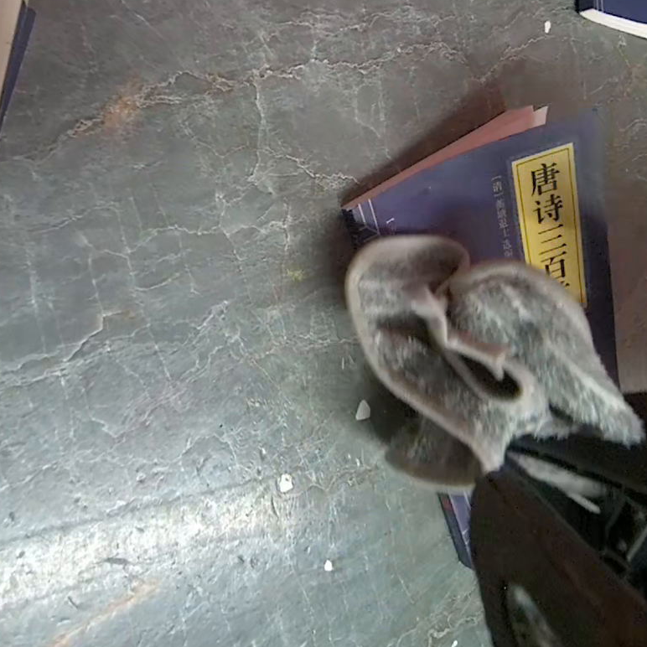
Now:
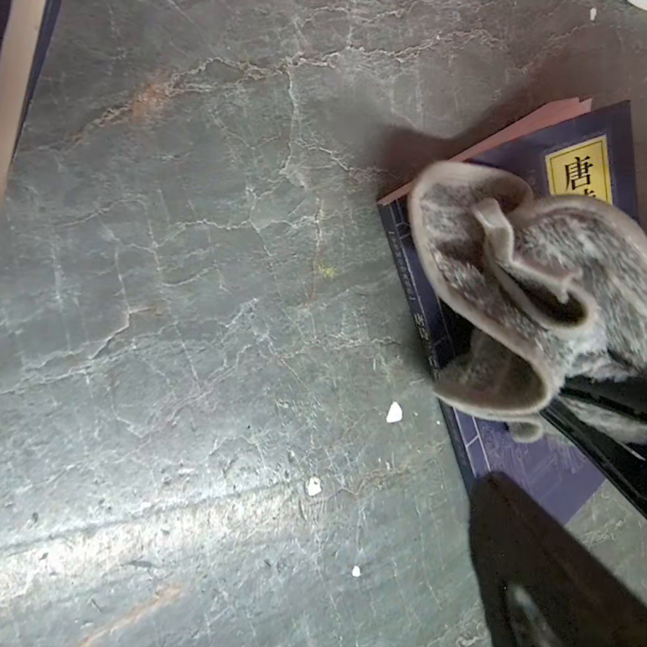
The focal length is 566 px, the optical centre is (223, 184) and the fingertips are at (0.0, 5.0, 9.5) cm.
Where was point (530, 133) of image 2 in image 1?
[488, 143]
